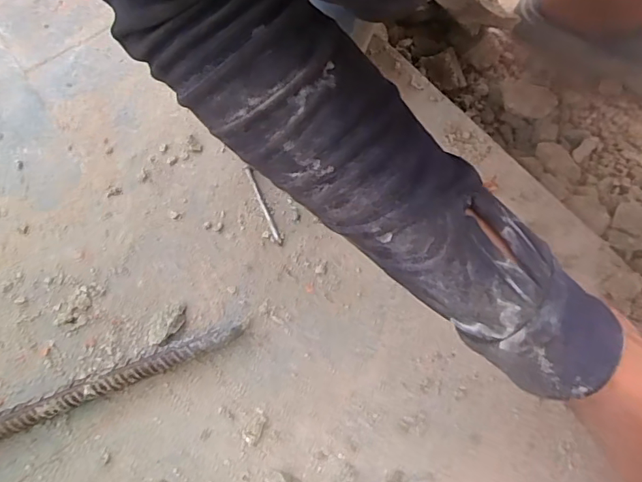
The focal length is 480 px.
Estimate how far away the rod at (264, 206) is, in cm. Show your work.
Edges: (245, 166), (280, 246)
True span ≈ 7.0 cm
Apparent span = √((280 − 245)² + (246 − 166)²) = 87 px
Depth = focal length × true span ÷ apparent span = 480 × 7.0 ÷ 87 = 38.6 cm
